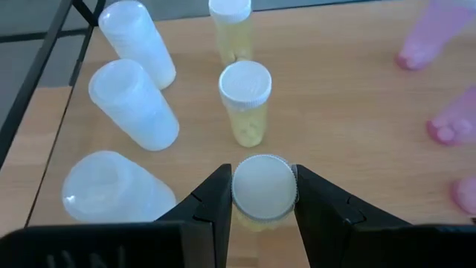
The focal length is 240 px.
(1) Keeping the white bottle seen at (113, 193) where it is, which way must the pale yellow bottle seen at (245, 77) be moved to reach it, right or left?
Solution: left
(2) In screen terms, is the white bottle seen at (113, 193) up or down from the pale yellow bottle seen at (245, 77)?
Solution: down
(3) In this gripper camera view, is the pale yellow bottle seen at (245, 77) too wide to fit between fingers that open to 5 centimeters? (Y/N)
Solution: N
